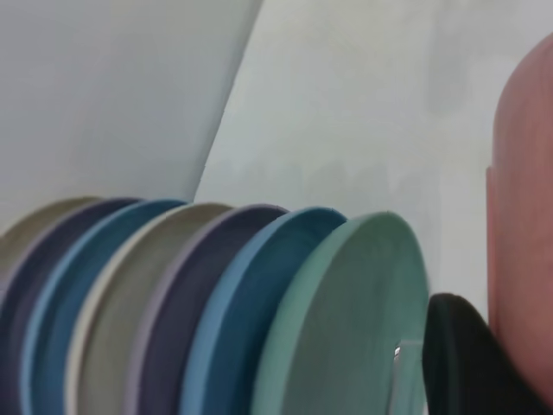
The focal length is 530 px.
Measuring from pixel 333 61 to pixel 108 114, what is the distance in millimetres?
217

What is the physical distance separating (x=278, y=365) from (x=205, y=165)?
0.353 meters

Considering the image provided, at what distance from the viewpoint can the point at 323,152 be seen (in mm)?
486

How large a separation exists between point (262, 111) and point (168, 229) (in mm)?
259

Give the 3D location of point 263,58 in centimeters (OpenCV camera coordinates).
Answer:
(-1.9, -16.3, 55.5)

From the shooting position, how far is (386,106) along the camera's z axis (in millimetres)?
474

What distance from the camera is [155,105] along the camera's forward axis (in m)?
0.512

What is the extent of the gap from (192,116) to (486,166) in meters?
0.289

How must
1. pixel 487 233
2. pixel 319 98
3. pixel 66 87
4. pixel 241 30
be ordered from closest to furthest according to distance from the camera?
pixel 487 233, pixel 66 87, pixel 319 98, pixel 241 30

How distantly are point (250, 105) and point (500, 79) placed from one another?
23.6cm

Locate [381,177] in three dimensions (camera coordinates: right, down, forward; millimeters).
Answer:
(85, -31, 453)

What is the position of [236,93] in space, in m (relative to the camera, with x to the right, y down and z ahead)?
(-0.048, -0.126, 0.555)

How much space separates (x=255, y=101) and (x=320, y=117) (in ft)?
0.257

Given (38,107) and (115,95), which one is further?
(115,95)

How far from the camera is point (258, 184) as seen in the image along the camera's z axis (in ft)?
1.657

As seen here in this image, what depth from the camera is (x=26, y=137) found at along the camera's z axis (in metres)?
0.424

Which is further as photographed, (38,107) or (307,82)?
(307,82)

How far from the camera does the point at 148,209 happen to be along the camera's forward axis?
0.328 m

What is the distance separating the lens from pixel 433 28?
48.1 cm

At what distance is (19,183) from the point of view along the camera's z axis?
1.391 ft

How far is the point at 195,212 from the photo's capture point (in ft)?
1.044

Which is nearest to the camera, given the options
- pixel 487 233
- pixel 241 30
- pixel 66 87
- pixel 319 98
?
pixel 487 233
